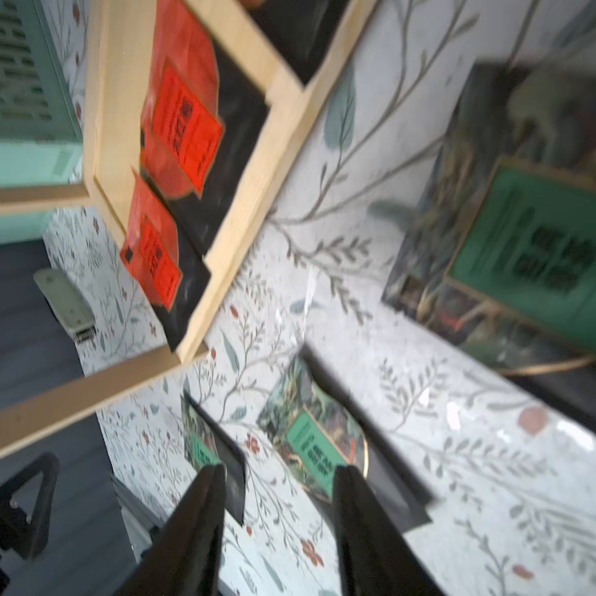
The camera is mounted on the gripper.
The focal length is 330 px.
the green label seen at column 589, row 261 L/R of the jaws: right
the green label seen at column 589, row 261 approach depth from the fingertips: 2 centimeters
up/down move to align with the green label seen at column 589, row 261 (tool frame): up: 6 centimeters
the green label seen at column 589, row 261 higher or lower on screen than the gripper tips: higher
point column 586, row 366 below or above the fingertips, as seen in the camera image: above
